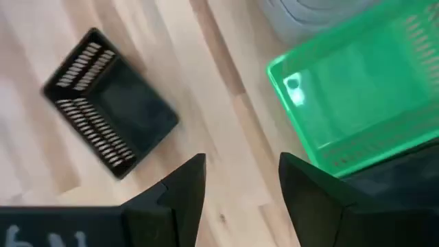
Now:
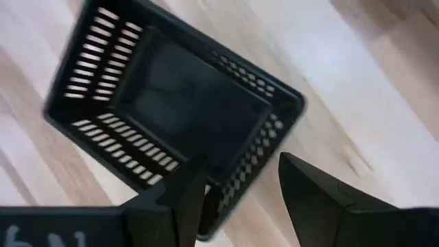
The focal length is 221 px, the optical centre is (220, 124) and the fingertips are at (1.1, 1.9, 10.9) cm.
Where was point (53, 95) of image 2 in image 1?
[50, 82]
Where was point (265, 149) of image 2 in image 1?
[162, 136]
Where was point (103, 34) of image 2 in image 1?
[90, 54]
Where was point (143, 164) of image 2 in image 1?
[96, 133]
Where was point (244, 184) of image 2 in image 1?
[149, 150]
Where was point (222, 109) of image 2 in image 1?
[151, 114]
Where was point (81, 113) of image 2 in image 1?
[65, 96]
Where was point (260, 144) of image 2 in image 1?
[163, 136]
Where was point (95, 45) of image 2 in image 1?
[84, 61]
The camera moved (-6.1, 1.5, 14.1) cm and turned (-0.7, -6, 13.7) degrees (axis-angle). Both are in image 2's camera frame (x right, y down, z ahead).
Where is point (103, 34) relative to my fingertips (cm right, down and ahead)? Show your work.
Same point in image 1: (90, 54)
Lens distortion: small
With the camera's turn undone = (90, 54) rotated by (0.7, 6, -13.7) degrees = (107, 84)
Parallax in y = 84 − 34 = 50 px
Pixels from centre = 84 − 124 = -40 px
Depth = (focal length × move down − pixels from centre × move ahead) / parallax = (221 × 1.5 − (-40) × 14.1) / 50 = (331.5 − (-564)) / 50 = 895.5 / 50 = 17.9 cm
Right of the camera = (x − centre x) × depth / focal length = (103 − 220) × 17.9 / 221 = -9.5 cm
Down from the camera = (y − centre y) × depth / focal length = (34 − 124) × 17.9 / 221 = -7.3 cm
Offset = (right, down, depth) − fingertips = (-9.5, -7.3, 17.9) − (1.1, 1.9, 10.9) = (-10.6, -9.2, 7.0) cm
Would closing now pinch that exact spot? no
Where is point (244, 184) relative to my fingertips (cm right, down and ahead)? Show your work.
Same point in image 1: (149, 150)
Lens distortion: small
With the camera's turn undone = (149, 150) rotated by (0.7, 6, -13.7) degrees = (181, 160)
Parallax in x = 181 − 244 = -63 px
Pixels from centre = 181 − 220 = -39 px
Depth = (focal length × move right − pixels from centre × move ahead) / parallax = (221 × (-6.1) − (-39) × 14.1) / (-63) = (-1348.1 − (-549.9)) / (-63) = -798.2 / (-63) = 12.7 cm
Right of the camera = (x − centre x) × depth / focal length = (244 − 220) × 12.7 / 221 = 1.4 cm
Down from the camera = (y − centre y) × depth / focal length = (184 − 124) × 12.7 / 221 = 3.4 cm
Offset = (right, down, depth) − fingertips = (1.4, 3.4, 12.7) − (1.1, 1.9, 10.9) = (0.3, 1.5, 1.8) cm
Would closing now pinch that exact spot? no
